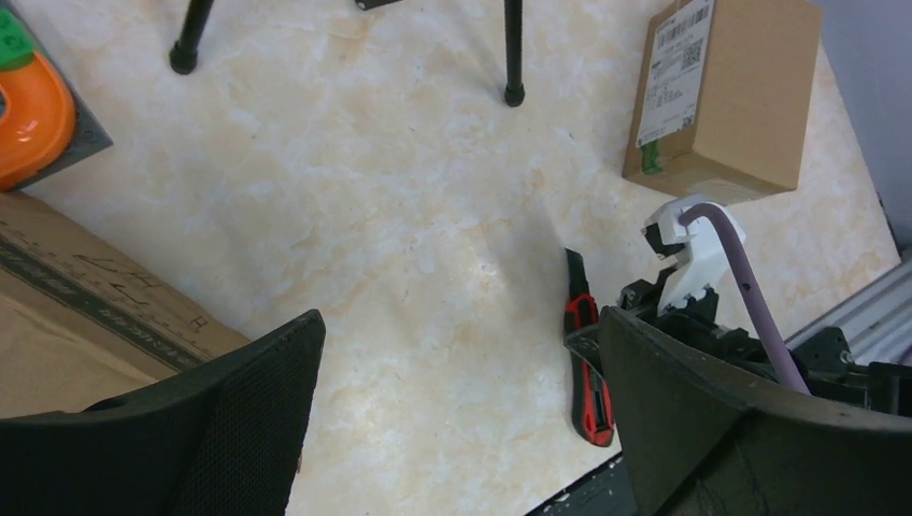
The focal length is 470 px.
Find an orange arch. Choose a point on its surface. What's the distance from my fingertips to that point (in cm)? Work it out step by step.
Where the fingertips would meet: pixel (463, 318), depth ~ 14.9 cm
Orange arch: pixel (39, 115), depth ~ 30.8 cm
Ahead = object depth - fingertip depth = 30.8 - 14.9 = 15.9 cm
Right of the fingertips ~ -28.4 cm
Down from the fingertips ~ -11.5 cm
Total distance = sqrt(ahead**2 + right**2 + down**2) = sqrt(15.9**2 + (-28.4)**2 + (-11.5)**2) = 34.5 cm
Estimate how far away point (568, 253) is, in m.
0.446
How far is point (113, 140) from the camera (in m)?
0.343
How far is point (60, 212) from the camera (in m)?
0.331
